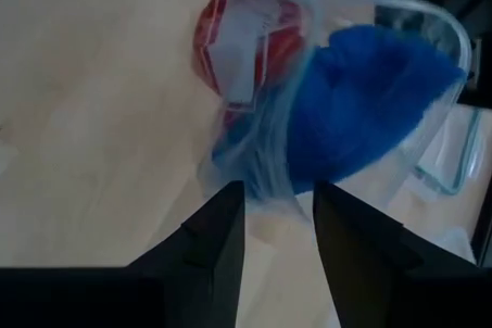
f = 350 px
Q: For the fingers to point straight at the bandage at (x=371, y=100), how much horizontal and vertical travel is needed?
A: Right 1.1 in / up 1.1 in
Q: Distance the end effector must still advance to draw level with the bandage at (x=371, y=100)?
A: 0.5 in
